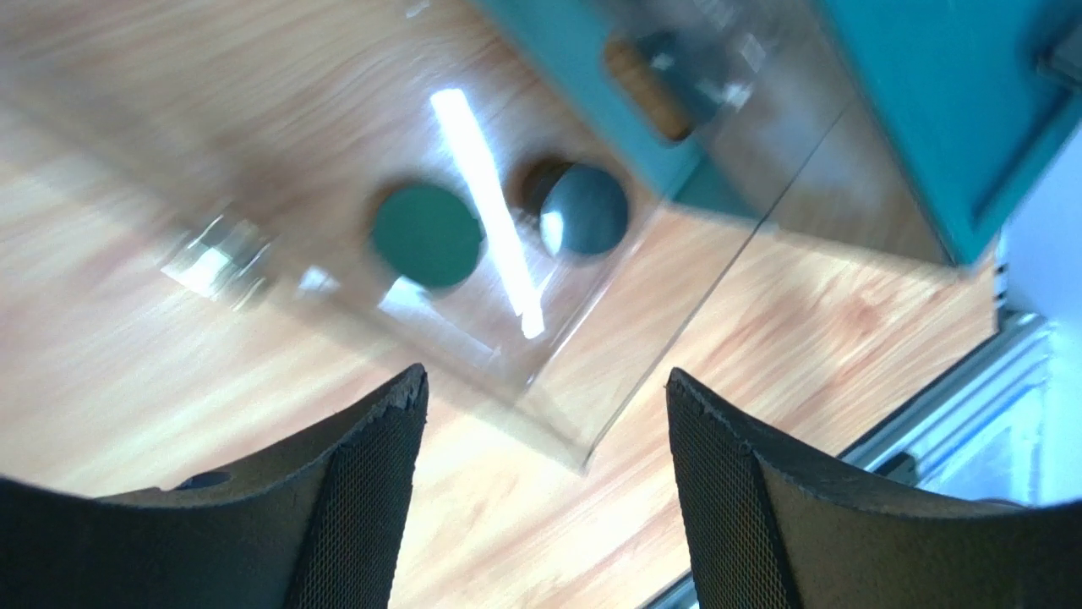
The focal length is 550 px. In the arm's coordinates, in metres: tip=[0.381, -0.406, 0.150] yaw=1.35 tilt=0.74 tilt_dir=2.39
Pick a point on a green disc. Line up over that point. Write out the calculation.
Green disc: pixel (426, 229)
Spot straight below the gripper: (440, 291)
Offset right in the image ≈ -0.005 m
Offset up in the image ≈ 0.029 m
Image right, in the arm's axes = (cos(yaw), sin(yaw)) = (cos(1.35), sin(1.35)) = (0.219, 0.976)
Image up, in the arm's axes = (-sin(yaw), cos(yaw)) = (-0.976, 0.219)
Move = offset right · image right + offset up · image up = -0.005 · (0.219, 0.976) + 0.029 · (-0.976, 0.219) = (-0.029, 0.001) m
New position = tip + move = (0.381, -0.406) + (-0.029, 0.001) = (0.352, -0.405) m
Length of the move = √((-0.029)² + 0.001²) = 0.029 m
Lined up before the move (within 0.02 m)? 0.029 ≥ 0.02, so no
